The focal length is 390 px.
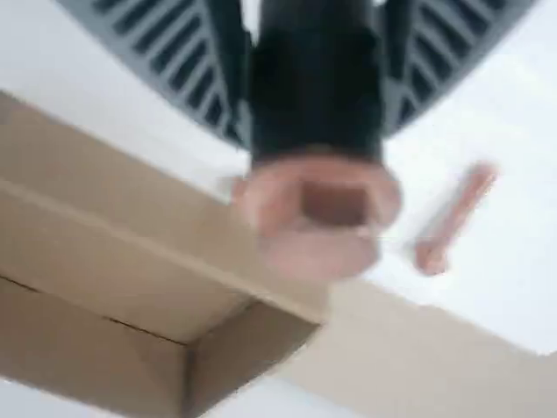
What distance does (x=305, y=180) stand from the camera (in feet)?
0.343

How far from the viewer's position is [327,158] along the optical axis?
0.102 metres

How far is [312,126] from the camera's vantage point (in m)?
0.105

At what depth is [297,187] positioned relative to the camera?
4.13 inches

